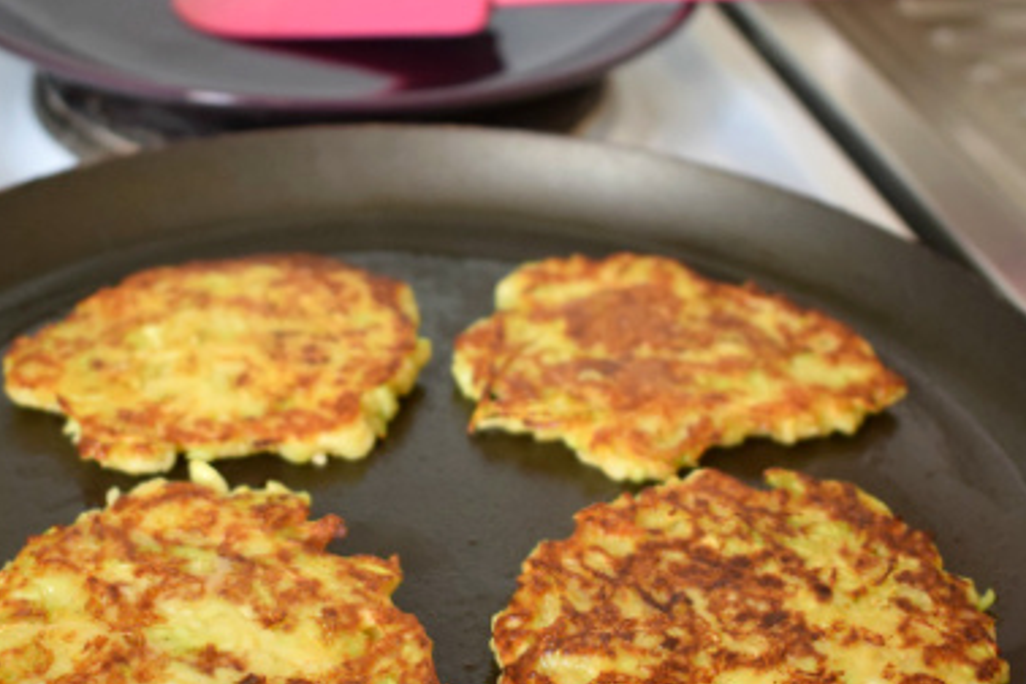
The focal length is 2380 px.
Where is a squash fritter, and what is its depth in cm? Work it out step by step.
Pixel: (747, 644)
Endpoints: (498, 622), (1008, 671)
Apparent size = √((1008 − 498)² + (671 − 622)²) = 512 px
True size ≈ 9.9 cm
Distance from the camera = focal length × true size / apparent size = 2380 × 9.9 / 512 = 46.0 cm
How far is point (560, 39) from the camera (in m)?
0.63
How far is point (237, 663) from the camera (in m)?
0.45
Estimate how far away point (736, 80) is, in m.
0.66
